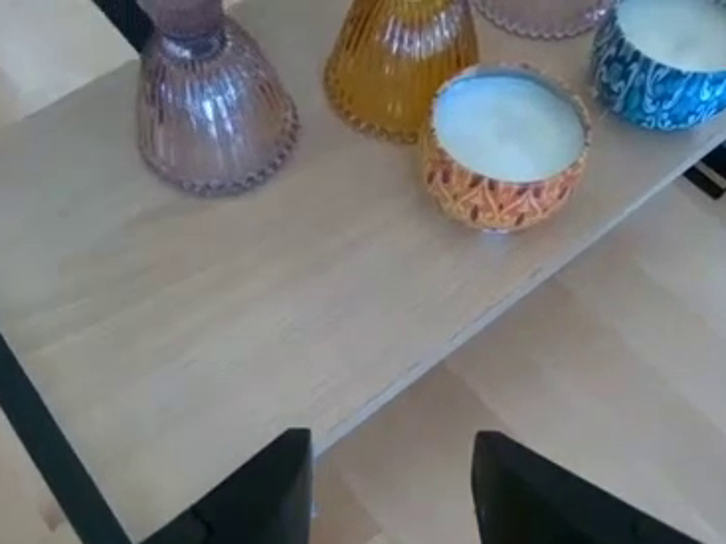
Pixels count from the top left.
**Question:** A card covers exactly one half of the image, left or right. Which half must it be if the part of the orange-patterned cream holder at (505, 141) is hidden?
**Answer:** right

**Question:** Rotate the picture 90 degrees clockwise: which edge, top or bottom, is the orange-patterned cream holder at (505, 141) now closer to?
**Answer:** bottom

**Question:** If the blue-patterned cream holder at (677, 52) were knocked straight sideways toward the closer of the photo's left and right edges, which edge would it head for, right or left?
**Answer:** right

